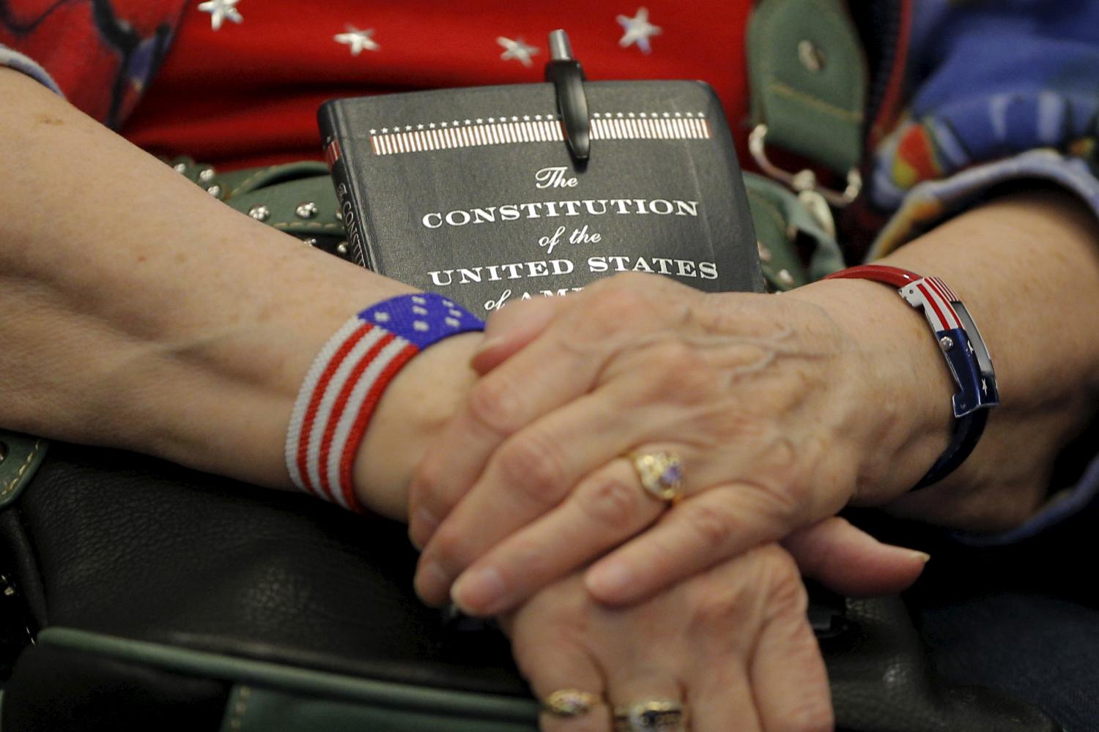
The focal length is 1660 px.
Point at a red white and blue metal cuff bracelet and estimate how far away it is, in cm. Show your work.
Pixel: (955, 355)
Endpoints: (914, 274), (977, 440)
Size in the image = √((977 - 914)² + (440 - 274)²) = 178 px
Real size ≈ 5.0 cm
Depth = focal length × real size / size in the image = 1660 × 5.0 / 178 = 46.6 cm
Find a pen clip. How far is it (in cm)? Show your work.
Pixel: (569, 96)
Endpoints: (556, 30), (584, 162)
Size in the image = √((584 - 556)² + (162 - 30)²) = 135 px
Real size ≈ 3.8 cm
Depth = focal length × real size / size in the image = 1660 × 3.8 / 135 = 46.7 cm
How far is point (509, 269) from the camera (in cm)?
45.0
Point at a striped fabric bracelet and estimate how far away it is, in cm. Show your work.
Pixel: (360, 385)
Endpoints: (292, 479), (426, 293)
Size in the image = √((426 - 292)² + (479 - 293)²) = 229 px
Real size ≈ 5.6 cm
Depth = focal length × real size / size in the image = 1660 × 5.6 / 229 = 40.6 cm
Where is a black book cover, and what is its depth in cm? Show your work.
Pixel: (533, 197)
Endpoints: (335, 180), (744, 200)
Size in the image = √((744 - 335)² + (200 - 180)²) = 409 px
Real size ≈ 11.4 cm
Depth = focal length × real size / size in the image = 1660 × 11.4 / 409 = 46.3 cm
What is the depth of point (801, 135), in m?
0.56
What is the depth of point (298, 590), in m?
0.38
